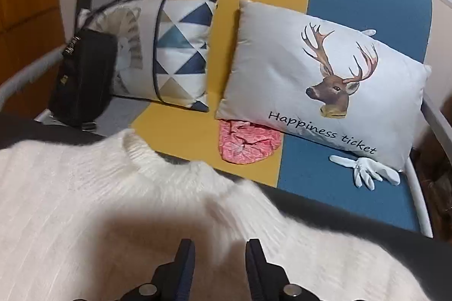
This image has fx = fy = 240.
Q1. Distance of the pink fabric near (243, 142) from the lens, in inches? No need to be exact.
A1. 20

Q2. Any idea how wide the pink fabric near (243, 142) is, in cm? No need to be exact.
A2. 14

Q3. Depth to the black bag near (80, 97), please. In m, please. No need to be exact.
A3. 0.51

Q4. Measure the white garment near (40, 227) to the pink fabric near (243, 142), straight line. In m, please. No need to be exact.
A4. 0.44

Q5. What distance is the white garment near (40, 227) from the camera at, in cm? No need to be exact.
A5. 14

